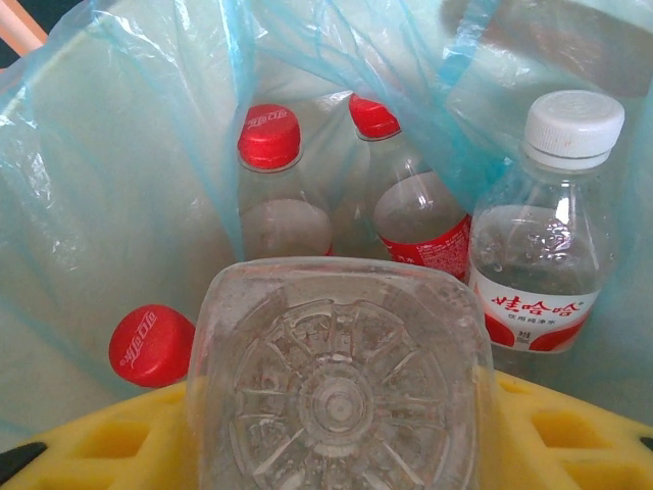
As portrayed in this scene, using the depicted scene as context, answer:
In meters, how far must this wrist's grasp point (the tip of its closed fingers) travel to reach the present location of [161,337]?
0.069

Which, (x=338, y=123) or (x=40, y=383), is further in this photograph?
(x=338, y=123)

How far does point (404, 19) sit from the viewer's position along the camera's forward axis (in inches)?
6.64

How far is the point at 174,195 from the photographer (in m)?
0.183

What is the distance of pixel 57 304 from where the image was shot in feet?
0.454

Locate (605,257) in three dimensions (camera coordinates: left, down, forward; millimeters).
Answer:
(-120, 4, 172)

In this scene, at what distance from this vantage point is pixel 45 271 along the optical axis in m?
0.136

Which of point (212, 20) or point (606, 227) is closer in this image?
point (212, 20)

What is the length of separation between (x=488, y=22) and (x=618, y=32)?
0.153 ft

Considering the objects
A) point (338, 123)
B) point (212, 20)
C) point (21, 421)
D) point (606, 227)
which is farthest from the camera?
point (338, 123)

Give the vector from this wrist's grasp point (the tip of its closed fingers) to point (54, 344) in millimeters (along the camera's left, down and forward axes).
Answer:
(94, -2, 41)

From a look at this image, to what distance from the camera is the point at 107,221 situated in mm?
157

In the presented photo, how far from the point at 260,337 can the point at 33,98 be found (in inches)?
4.58

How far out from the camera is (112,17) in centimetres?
13.4

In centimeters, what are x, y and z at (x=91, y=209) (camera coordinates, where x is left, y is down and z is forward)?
(8.9, -1.5, 15.1)

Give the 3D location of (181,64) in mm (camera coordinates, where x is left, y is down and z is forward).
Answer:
(56, -71, 155)

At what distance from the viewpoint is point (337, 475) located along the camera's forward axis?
0.223 feet

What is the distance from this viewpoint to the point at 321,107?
206mm

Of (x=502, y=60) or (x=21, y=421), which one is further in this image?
(x=502, y=60)

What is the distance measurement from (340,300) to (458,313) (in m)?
0.023

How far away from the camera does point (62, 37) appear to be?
130 millimetres

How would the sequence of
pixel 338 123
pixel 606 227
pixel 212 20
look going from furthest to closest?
pixel 338 123 → pixel 606 227 → pixel 212 20

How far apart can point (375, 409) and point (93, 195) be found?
0.134 meters

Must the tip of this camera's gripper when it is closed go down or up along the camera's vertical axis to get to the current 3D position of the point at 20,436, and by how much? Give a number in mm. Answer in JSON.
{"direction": "down", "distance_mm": 18}

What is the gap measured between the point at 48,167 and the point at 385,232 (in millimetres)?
168

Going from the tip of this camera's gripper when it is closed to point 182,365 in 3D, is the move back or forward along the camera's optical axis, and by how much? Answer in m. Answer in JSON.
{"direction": "forward", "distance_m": 0.042}
